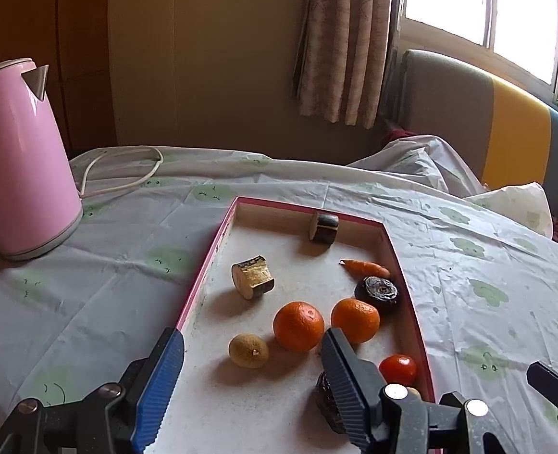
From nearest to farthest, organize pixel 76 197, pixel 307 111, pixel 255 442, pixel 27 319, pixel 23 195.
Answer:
pixel 255 442 → pixel 27 319 → pixel 23 195 → pixel 76 197 → pixel 307 111

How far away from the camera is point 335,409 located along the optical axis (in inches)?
6.42

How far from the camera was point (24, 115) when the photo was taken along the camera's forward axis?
215 millimetres

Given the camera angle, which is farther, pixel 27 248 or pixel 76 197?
pixel 76 197

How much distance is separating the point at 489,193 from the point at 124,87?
1.72m

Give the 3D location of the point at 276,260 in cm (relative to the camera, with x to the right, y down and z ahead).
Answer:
(-0.2, 3.5, 30.9)

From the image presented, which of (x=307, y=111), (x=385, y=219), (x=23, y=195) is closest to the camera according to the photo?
(x=23, y=195)

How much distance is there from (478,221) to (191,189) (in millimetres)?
514

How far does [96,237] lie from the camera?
0.31 m

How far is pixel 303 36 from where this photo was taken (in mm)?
1017

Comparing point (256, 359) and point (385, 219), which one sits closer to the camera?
point (256, 359)

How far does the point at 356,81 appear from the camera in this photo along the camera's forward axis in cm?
98.5

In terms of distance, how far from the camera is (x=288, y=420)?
0.17 meters

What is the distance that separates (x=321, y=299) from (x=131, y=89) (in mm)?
1610

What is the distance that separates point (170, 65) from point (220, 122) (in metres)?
0.41

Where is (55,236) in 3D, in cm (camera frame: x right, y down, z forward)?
(-27.0, 0.5, 28.4)

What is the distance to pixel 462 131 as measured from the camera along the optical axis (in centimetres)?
95.6

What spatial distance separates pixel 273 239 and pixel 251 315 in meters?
0.12

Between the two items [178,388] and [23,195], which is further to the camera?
[23,195]

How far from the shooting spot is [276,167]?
1.590 ft

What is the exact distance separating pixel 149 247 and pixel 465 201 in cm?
58.6

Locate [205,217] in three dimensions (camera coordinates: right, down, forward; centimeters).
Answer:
(-9.1, -1.2, 36.4)

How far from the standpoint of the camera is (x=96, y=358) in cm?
18.4
